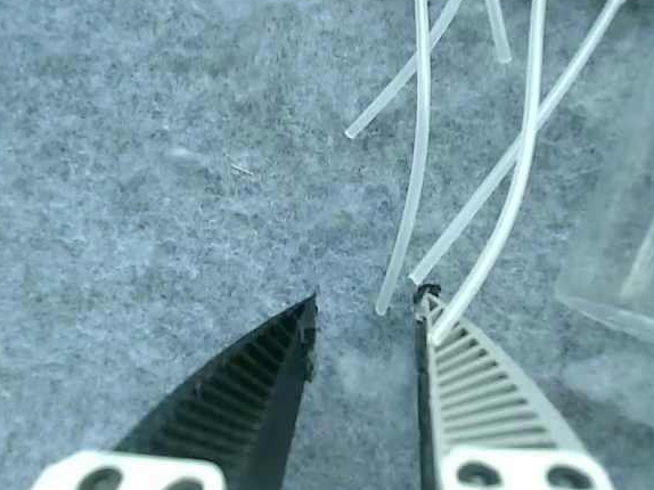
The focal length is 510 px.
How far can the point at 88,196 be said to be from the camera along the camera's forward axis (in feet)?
0.471

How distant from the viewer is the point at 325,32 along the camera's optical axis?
5.37 inches

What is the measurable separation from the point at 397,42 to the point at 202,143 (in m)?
0.058

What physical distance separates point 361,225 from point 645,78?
7.8cm

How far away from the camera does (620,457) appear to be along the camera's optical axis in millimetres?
123

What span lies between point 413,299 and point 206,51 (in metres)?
0.087

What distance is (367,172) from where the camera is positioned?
5.25 inches

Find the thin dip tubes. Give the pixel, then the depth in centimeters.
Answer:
(423, 148), 13.2 centimeters

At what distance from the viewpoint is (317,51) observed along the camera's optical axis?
13.6cm

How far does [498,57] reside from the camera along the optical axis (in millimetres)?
130

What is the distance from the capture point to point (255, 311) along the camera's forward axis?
0.136m

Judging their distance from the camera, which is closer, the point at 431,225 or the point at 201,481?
the point at 201,481

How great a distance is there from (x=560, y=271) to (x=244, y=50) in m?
0.100

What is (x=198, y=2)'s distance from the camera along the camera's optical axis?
0.141 m

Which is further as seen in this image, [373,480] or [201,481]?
[373,480]

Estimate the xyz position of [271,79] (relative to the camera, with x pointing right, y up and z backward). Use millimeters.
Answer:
(-15, 44, -138)

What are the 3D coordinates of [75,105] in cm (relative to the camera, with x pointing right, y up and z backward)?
(-7.1, 3.9, -14.5)

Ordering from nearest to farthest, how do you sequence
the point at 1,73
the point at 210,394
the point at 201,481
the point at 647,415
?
the point at 201,481
the point at 210,394
the point at 647,415
the point at 1,73
